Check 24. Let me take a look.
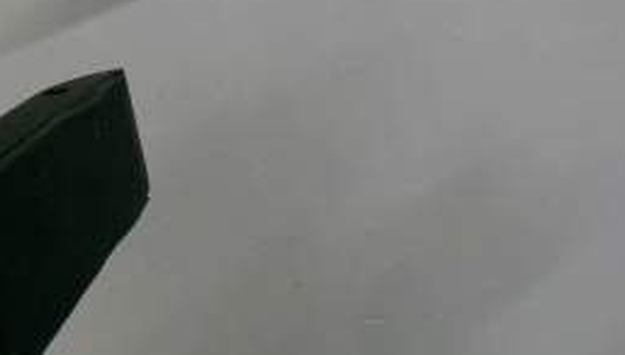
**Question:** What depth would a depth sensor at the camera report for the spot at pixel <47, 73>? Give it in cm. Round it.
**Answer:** 22 cm.

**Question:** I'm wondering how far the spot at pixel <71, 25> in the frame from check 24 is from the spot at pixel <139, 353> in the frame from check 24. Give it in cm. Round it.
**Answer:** 14 cm.

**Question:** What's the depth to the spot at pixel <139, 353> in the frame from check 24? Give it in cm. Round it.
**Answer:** 16 cm.

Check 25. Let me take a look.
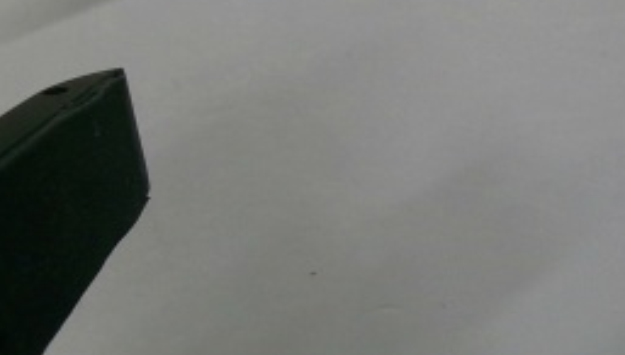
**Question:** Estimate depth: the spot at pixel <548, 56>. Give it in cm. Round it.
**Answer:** 20 cm.

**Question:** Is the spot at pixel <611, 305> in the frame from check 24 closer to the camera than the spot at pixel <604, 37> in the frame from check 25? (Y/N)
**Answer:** Y.

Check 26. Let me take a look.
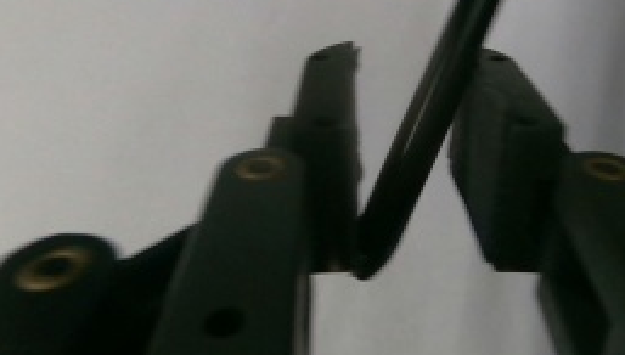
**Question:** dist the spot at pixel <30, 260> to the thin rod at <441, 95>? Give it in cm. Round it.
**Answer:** 7 cm.

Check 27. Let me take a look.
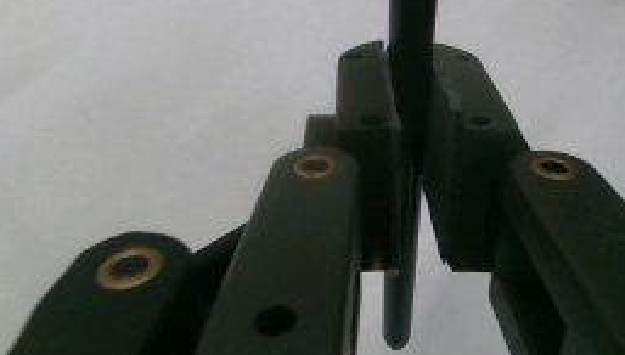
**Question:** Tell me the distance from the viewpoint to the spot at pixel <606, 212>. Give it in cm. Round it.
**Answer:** 7 cm.

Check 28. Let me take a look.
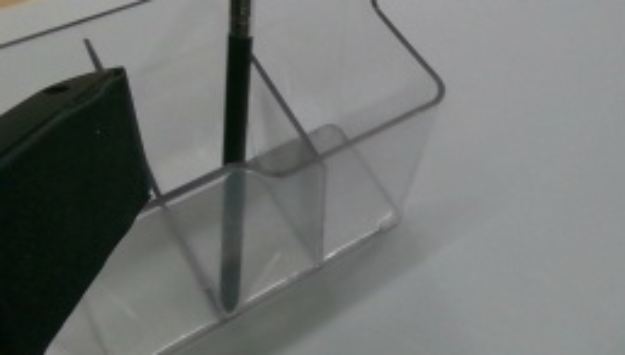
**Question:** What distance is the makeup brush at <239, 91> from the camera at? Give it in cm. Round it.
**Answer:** 16 cm.

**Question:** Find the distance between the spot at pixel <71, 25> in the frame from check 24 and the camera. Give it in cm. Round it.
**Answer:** 23 cm.

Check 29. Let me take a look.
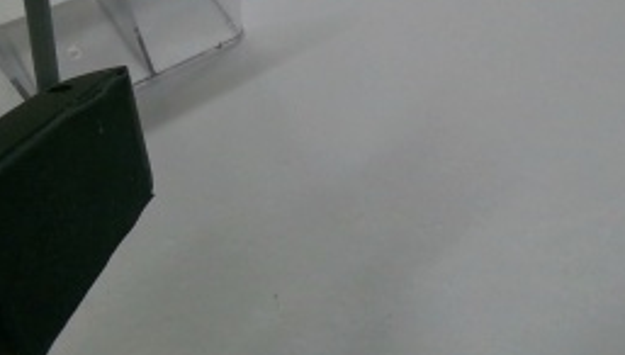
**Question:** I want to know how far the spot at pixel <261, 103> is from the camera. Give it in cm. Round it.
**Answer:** 21 cm.

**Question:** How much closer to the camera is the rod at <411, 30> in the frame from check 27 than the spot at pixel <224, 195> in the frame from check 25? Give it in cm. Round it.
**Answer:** 9 cm.

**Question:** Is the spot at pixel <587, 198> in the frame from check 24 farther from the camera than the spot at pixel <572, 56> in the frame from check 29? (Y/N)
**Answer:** N.

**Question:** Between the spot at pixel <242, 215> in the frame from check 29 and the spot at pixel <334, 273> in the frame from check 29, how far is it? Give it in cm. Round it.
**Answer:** 4 cm.

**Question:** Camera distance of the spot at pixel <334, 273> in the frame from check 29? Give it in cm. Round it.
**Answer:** 18 cm.

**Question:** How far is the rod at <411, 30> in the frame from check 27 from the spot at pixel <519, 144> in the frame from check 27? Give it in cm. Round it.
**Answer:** 3 cm.

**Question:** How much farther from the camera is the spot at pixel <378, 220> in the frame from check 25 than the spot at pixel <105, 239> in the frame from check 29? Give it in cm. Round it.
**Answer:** 9 cm.

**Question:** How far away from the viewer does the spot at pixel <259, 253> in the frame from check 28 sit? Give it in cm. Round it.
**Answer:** 17 cm.

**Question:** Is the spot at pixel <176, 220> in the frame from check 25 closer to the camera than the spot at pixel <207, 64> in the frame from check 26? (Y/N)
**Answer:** Y.

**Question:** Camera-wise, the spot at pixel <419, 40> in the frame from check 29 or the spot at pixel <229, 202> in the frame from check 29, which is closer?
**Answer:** The spot at pixel <229, 202> in the frame from check 29.

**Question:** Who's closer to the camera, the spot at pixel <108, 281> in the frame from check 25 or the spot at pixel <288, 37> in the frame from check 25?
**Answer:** The spot at pixel <108, 281> in the frame from check 25.

